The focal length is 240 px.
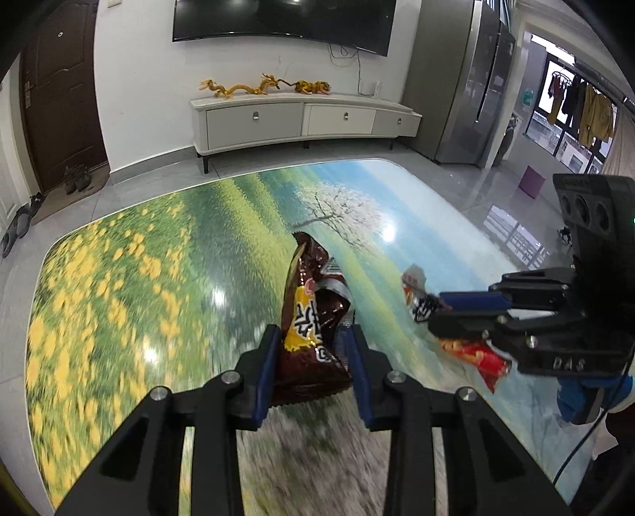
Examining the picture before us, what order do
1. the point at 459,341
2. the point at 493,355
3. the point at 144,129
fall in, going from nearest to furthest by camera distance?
the point at 493,355 → the point at 459,341 → the point at 144,129

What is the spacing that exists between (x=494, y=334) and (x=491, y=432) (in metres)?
0.081

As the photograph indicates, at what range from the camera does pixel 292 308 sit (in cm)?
11.6

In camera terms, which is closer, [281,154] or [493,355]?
[493,355]

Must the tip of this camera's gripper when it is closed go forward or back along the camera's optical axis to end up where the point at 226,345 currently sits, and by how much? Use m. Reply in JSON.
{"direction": "forward", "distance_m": 0.025}

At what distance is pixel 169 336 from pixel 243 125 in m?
1.328

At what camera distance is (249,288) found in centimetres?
19.0

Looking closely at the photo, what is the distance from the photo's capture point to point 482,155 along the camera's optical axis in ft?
6.945

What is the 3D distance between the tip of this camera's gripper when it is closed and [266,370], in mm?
48

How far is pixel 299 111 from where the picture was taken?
124.9 centimetres

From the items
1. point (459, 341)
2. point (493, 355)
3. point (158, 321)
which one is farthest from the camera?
point (158, 321)

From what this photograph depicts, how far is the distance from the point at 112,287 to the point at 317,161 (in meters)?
1.482

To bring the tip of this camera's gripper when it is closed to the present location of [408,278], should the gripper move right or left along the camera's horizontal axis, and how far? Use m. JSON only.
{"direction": "right", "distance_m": 0.067}

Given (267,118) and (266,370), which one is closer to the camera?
(266,370)

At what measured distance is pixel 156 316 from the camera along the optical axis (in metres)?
0.160

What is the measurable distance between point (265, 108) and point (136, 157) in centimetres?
89.4

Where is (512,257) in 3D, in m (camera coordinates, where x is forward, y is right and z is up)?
(1.098, 1.179, 0.062)

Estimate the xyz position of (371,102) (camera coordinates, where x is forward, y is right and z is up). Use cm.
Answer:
(145.1, 41.8, 121.1)

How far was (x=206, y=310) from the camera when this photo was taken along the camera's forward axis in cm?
17.1

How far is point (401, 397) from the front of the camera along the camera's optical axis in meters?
0.069

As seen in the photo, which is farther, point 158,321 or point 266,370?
point 158,321

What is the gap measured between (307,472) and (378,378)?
88mm

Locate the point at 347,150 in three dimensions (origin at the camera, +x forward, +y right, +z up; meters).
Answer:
(1.670, 0.249, 0.881)

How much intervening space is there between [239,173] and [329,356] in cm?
135.3

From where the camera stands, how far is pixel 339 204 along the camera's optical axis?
11.18 inches

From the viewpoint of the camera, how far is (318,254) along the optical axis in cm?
14.8

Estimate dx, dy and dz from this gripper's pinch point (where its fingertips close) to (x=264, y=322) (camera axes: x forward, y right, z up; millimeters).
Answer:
(41, -36, -5)
